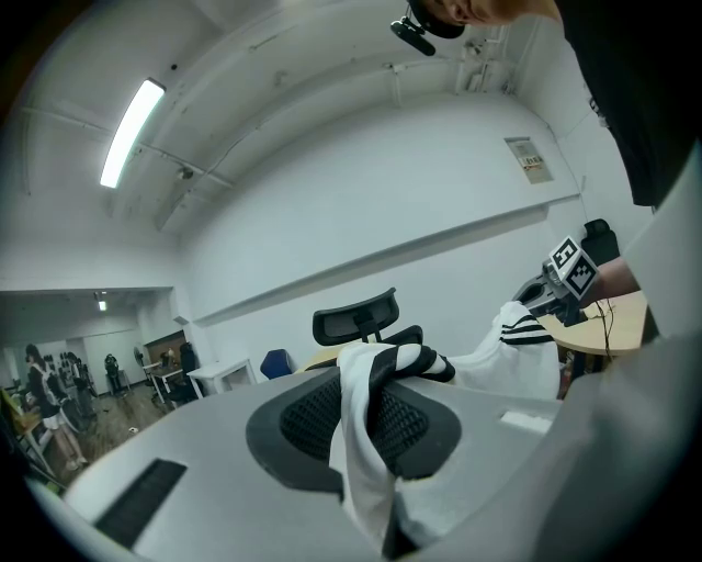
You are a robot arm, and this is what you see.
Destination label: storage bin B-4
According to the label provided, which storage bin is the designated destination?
Bin B-4
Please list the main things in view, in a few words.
Striped cloth, grippers, chairs, tables, people, ceiling light
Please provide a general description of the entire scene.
The photo shows a white-walled indoor room in a wide, fisheye view, with a white and black striped cloth in the foreground extending towards a hand-held gripper bearing black-and-white square markers. A person in dark clothing and a cap is partly visible at the upper right, and office chairs and tables stand in the room. Further people are visible in the background on the left, and a bright elongated light is mounted on the ceiling.
What's the 3D distance the surface at <208, 284> to the chair @ <353, 322>? Measure in centimeters. Leave out the unit.
253
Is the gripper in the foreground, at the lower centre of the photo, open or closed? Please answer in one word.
Closed
